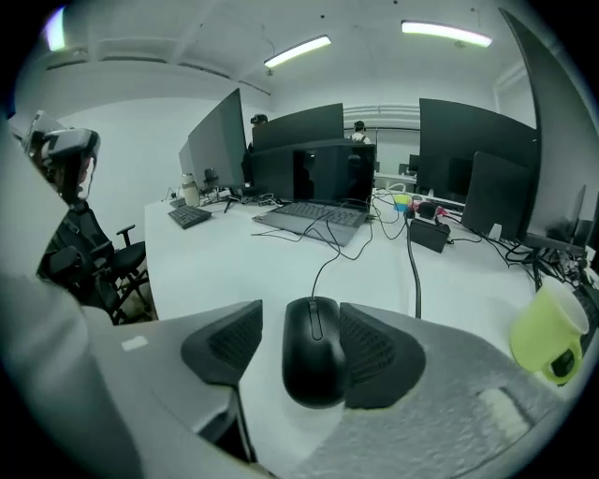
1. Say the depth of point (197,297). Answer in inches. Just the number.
6.8
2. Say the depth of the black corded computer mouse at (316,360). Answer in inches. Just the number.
3.4
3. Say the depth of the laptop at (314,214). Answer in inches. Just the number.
16.8
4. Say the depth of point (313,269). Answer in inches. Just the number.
8.8
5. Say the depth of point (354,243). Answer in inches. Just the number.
11.2
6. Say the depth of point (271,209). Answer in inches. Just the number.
21.9
